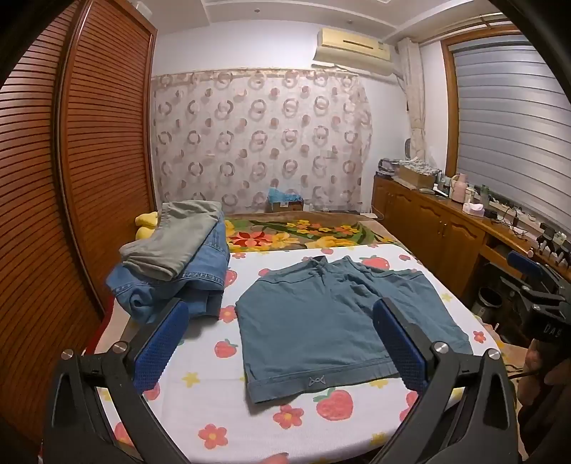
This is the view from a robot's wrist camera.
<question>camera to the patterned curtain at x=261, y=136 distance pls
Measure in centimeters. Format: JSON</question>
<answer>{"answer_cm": 197.2}</answer>
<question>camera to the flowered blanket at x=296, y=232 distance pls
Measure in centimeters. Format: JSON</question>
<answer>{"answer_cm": 135.0}</answer>
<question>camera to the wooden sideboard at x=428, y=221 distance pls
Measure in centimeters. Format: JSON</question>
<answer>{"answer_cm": 147.9}</answer>
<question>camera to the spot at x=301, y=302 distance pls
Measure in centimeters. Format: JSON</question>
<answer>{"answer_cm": 38.6}</answer>
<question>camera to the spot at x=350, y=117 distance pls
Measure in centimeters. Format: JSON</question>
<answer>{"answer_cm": 194.2}</answer>
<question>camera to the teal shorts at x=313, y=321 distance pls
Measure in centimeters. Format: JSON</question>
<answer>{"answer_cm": 34.1}</answer>
